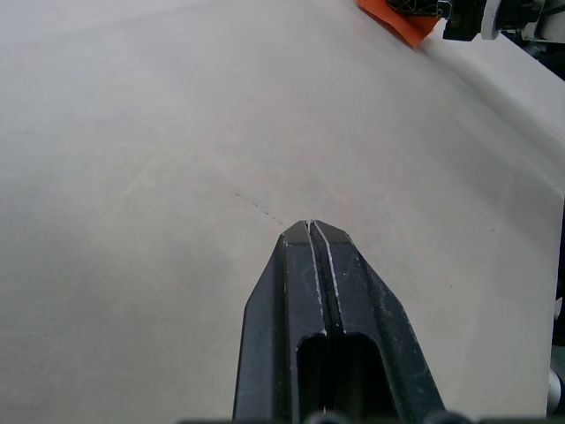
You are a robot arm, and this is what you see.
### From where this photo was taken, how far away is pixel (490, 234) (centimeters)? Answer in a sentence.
Pixel (490, 234) is at a depth of 23 cm.

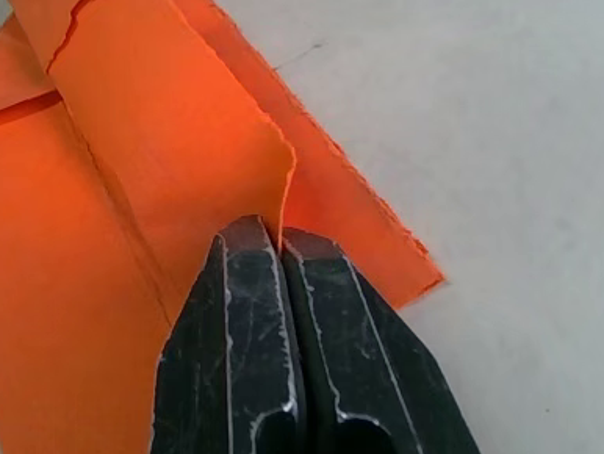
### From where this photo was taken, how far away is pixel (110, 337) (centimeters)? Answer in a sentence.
Pixel (110, 337) is at a depth of 10 cm.

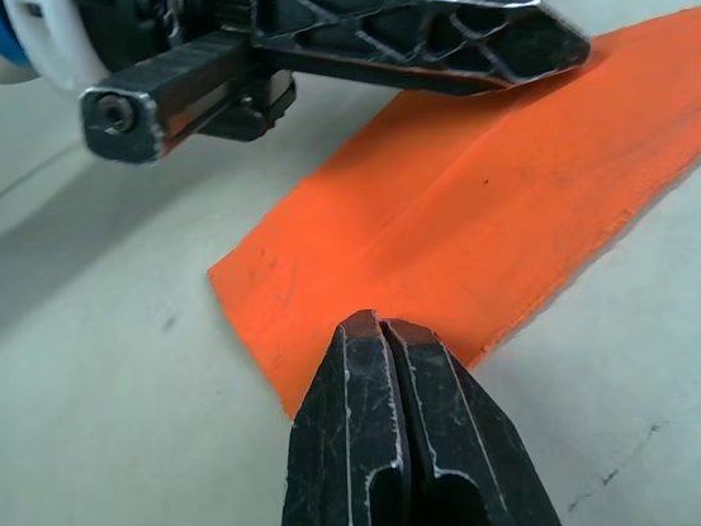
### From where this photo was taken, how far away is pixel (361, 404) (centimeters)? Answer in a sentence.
Pixel (361, 404) is at a depth of 7 cm.

